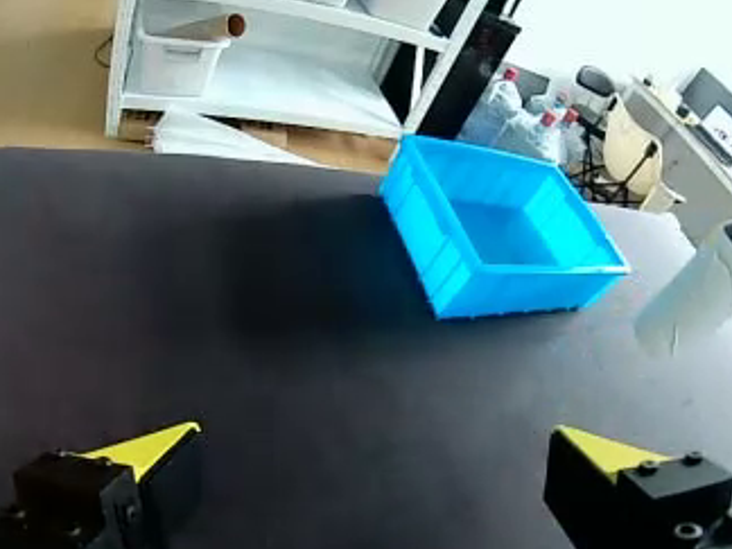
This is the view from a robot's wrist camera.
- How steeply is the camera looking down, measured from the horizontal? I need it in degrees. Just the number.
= 44
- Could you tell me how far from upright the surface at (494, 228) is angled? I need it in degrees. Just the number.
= 89
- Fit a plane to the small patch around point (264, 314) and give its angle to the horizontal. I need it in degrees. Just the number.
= 0
